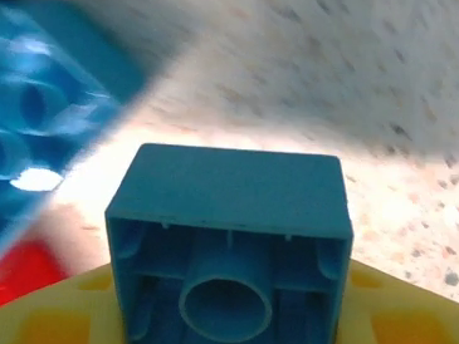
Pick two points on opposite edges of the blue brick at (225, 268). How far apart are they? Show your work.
Physical size: about 3.2 cm
Edges: (113, 261), (345, 276)
Size in the image = sqrt((345 - 113)^2 + (276 - 261)^2) = 232 px
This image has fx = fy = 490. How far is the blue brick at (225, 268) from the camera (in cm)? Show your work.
Depth = focal length * physical size / size in the image = 490 * 3.2 / 232 = 6.8 cm
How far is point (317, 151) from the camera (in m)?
0.121
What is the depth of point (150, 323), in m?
0.067
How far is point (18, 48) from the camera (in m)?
0.105
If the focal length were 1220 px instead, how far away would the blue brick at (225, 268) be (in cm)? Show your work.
Depth = focal length * physical size / size in the image = 1220 * 3.2 / 232 = 16.8 cm
